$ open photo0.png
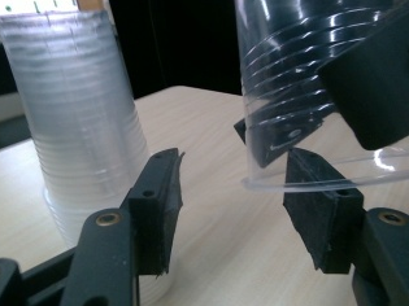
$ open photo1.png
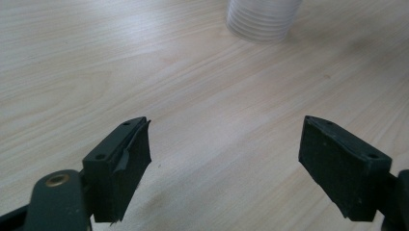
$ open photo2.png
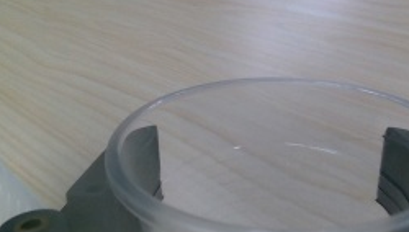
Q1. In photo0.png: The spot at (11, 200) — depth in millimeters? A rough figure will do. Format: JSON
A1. {"result_mm": 323}

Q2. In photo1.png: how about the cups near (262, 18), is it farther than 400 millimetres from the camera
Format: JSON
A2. {"result": false}

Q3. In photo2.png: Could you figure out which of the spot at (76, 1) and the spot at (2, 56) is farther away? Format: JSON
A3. {"result": "spot at (76, 1)"}

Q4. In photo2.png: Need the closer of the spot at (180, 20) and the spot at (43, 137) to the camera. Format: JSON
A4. {"result": "spot at (43, 137)"}

